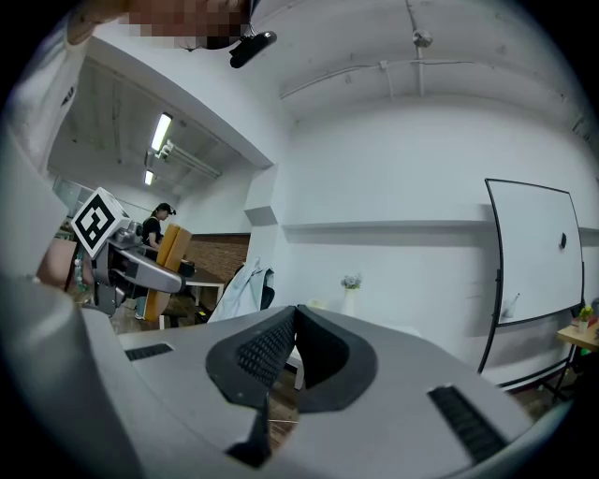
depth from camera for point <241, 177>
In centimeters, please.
211.8 cm
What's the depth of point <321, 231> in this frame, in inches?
51.9 in
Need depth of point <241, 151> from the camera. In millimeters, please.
1280 mm
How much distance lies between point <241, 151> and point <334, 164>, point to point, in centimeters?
95.8 cm
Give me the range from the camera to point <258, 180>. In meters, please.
1.473 m
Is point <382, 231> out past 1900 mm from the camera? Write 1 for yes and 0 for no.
0
